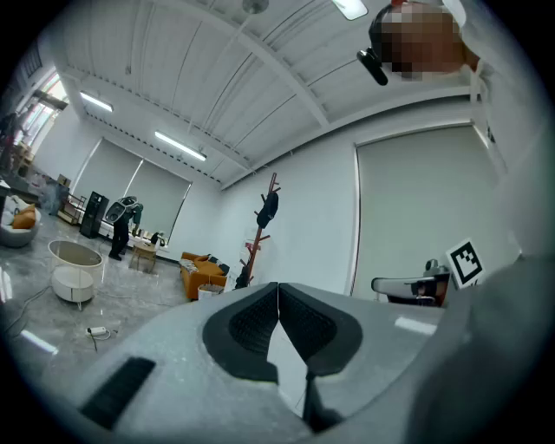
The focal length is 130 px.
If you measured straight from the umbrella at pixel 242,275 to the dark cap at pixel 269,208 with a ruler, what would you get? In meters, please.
0.51 m.

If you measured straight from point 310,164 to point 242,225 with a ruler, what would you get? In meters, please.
1.63 m.

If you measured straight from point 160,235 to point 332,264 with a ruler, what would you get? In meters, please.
3.47 m.

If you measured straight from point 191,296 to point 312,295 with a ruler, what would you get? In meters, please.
2.14 m.

